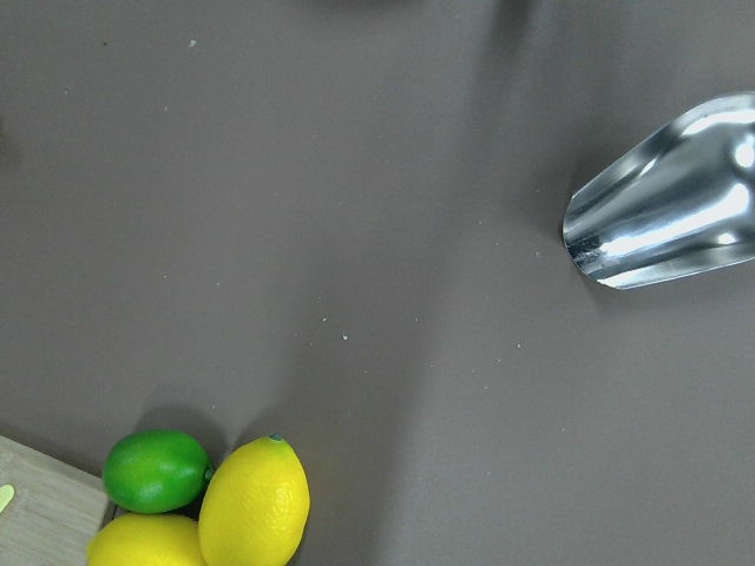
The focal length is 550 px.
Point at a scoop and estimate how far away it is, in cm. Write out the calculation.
Pixel: (667, 215)
Opposite edges: (651, 134), (686, 275)
Span in the image = √((686 − 651)² + (275 − 134)²) = 145 px
True span ≈ 9.1 cm
Distance = focal length × true span / span in the image = 550 × 9.1 / 145 = 34.5 cm
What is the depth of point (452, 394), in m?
0.372
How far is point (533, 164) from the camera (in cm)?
37.3
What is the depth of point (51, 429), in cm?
40.8
